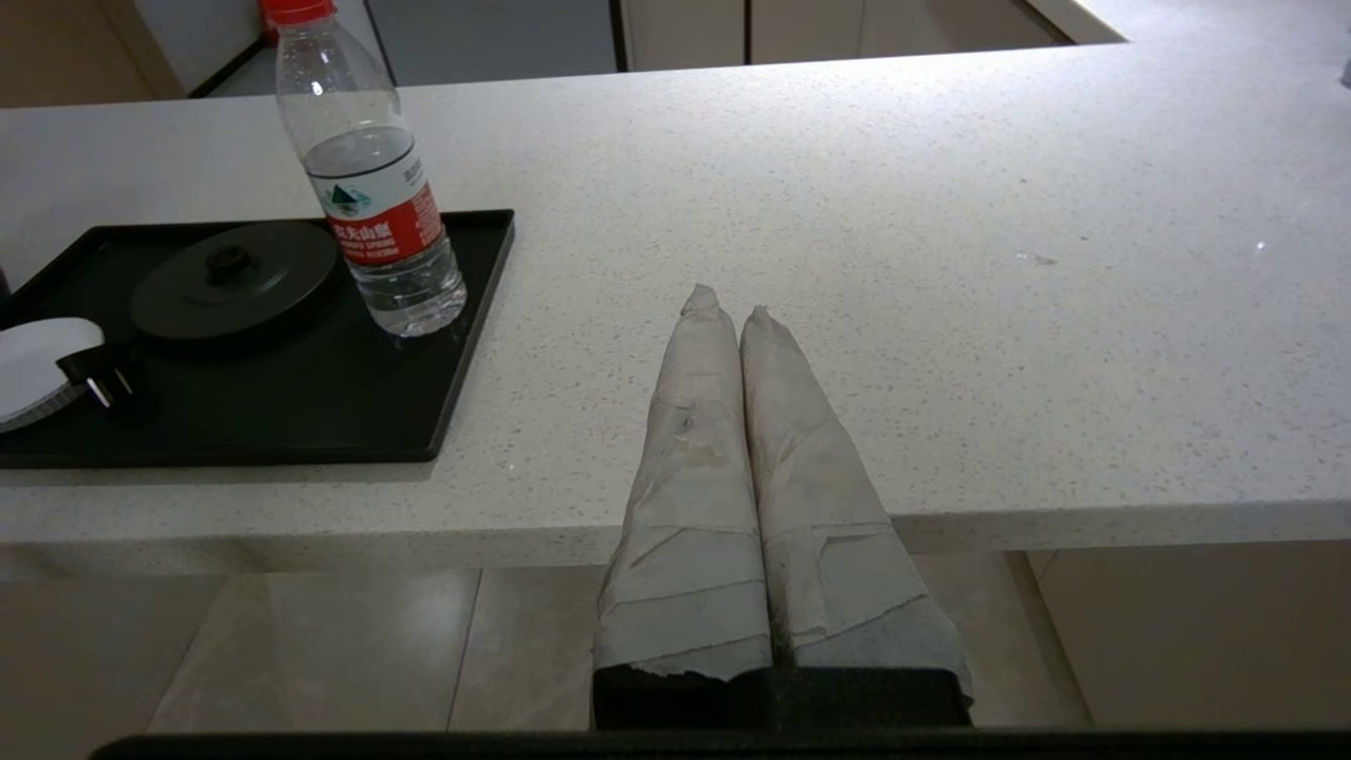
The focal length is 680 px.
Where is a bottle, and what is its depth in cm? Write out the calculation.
Position in the image: (380, 200)
Edge pixels: (309, 182), (415, 142)
Apparent span = √((415 - 309)² + (182 - 142)²) = 113 px
Physical span ≈ 6.2 cm
Depth = focal length × physical span / apparent span = 680 × 6.2 / 113 = 37.3 cm
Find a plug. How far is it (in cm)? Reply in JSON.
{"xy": [101, 381], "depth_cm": 40.6}
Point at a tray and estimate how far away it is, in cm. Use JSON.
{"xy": [316, 401], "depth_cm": 41.4}
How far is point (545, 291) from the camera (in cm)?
48.0
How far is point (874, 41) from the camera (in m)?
1.82
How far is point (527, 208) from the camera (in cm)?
56.1
